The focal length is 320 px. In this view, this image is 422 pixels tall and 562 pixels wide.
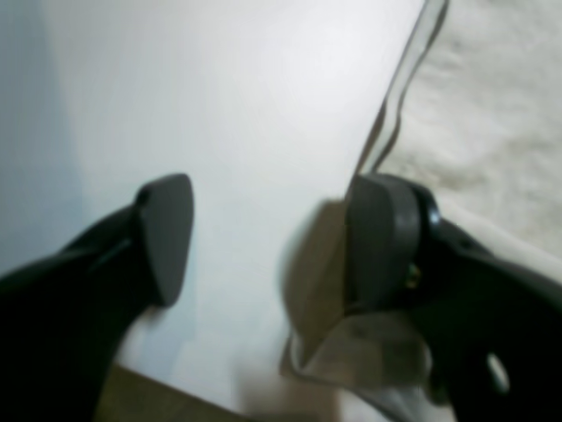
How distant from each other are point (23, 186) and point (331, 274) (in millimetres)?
120

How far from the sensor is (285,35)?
0.118m

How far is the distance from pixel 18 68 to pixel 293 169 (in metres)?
0.105

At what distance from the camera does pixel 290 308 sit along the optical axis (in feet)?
0.415

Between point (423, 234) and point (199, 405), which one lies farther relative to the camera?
point (199, 405)

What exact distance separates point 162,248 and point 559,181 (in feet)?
0.516

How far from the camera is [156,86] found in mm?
115

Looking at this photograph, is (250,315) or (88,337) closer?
(88,337)

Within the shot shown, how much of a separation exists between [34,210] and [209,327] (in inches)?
3.09

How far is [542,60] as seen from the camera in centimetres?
12.8

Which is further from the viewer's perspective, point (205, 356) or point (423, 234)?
point (205, 356)

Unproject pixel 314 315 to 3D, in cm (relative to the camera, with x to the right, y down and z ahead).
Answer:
(1.3, 4.2, 12.8)

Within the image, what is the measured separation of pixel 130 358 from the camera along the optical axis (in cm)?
12.2

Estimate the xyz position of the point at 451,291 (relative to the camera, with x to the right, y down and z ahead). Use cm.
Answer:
(3.9, 1.8, 7.4)

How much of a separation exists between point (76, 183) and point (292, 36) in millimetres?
96

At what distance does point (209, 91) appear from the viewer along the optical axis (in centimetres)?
11.7

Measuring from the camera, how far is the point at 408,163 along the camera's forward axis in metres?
0.126

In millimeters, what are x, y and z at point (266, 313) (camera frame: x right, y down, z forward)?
(-6, 41, 126)

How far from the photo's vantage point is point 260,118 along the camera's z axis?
0.119 metres

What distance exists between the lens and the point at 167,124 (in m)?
0.117

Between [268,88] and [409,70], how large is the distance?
54 millimetres
